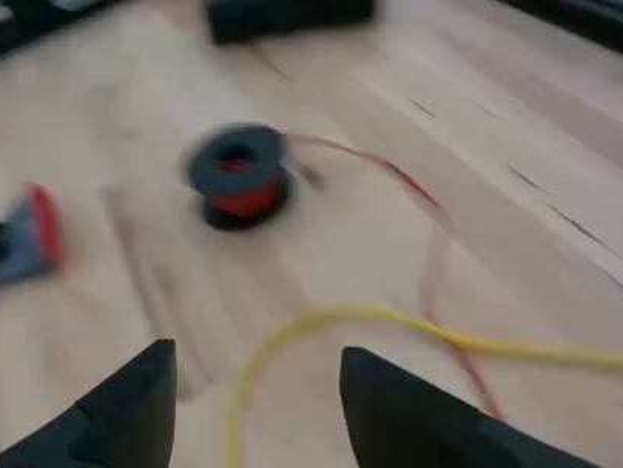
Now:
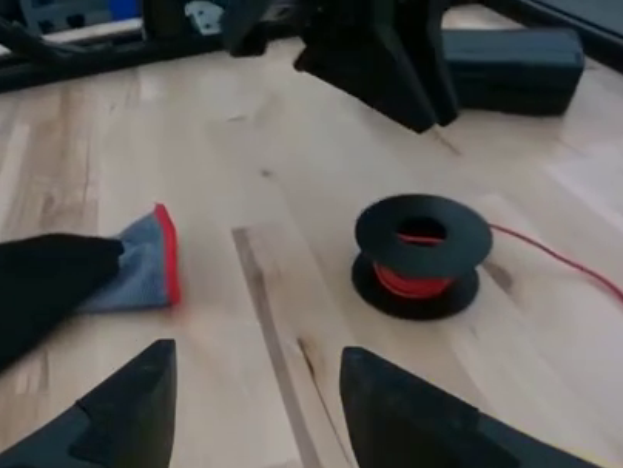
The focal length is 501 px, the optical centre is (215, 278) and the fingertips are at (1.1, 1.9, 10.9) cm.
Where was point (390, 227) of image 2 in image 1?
[211, 160]
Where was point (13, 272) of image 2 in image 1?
out of view
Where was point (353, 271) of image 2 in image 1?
[201, 201]
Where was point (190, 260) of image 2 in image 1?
[67, 225]
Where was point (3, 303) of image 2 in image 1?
out of view
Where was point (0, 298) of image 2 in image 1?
out of view
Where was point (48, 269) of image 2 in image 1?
out of view
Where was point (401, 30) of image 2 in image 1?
out of view
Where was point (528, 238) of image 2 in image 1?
[332, 143]
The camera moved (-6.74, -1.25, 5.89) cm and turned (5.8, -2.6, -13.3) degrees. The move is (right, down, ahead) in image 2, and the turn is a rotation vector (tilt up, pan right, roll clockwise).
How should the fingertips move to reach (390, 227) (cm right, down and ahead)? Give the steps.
Match in image 1: (211, 160)
Lens distortion: small
Without the rotation = (211, 160) rotated by (-5.8, 2.6, 13.3) degrees = (254, 217)
Shift in x = 254 - 390 = -136 px
Pixels from centre = 254 - 215 = 39 px
Depth = (focal length * move right - pixels from centre * move ahead) / shift = (501 * (-6.74) - 39 * 5.89) / (-136) = (-3376.74 - 229.71) / (-136) = -3606.45 / (-136) = 26.5 cm
Right of the camera = (x - centre x) * depth / focal length = (390 - 215) * 26.5 / 501 = 9.3 cm
Down from the camera = (y - centre y) * depth / focal length = (227 - 278) * 26.5 / 501 = -2.7 cm
From the fingertips = (right, down, depth) - fingertips = (9.3, -2.7, 26.5) - (1.1, 1.9, 10.9) = (8.2, -4.6, 15.6) cm
Between the fingers? no
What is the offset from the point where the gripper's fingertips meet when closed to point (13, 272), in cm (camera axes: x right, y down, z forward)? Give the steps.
Match in image 1: out of view, so can't triangulate
Estimated depth ≈ 31.0 cm
Right of the camera = (x - centre x) * depth / focal length = (13 - 215) * 31.0 / 501 = -12.5 cm
Down from the camera = (y - centre y) * depth / focal length = (272 - 278) * 31.0 / 501 = -0.4 cm
From the fingertips = (right, down, depth) - fingertips = (-12.5, -0.4, 31.0) - (1.1, 1.9, 10.9) = (-13.6, -2.3, 20.1) cm
Between the fingers? no
